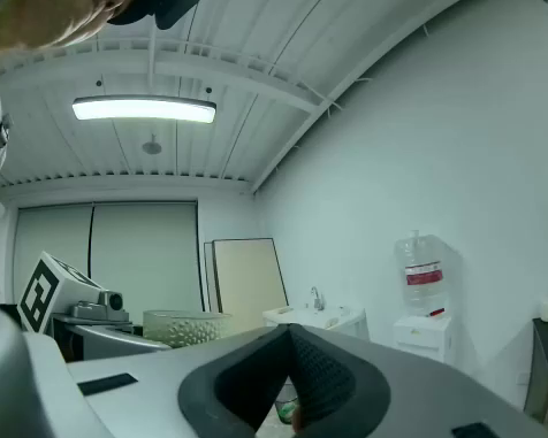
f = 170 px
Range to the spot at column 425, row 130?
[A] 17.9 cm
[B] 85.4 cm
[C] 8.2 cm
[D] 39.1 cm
[B]

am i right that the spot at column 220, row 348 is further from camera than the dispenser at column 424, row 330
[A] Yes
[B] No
[B]

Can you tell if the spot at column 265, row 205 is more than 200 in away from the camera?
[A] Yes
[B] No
[B]

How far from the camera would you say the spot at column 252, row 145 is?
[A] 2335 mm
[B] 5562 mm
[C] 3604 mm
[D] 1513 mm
[A]

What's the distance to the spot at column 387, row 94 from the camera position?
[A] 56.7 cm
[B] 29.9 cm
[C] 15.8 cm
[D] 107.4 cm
[D]

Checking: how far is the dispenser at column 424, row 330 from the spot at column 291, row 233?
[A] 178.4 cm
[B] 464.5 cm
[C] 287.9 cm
[A]

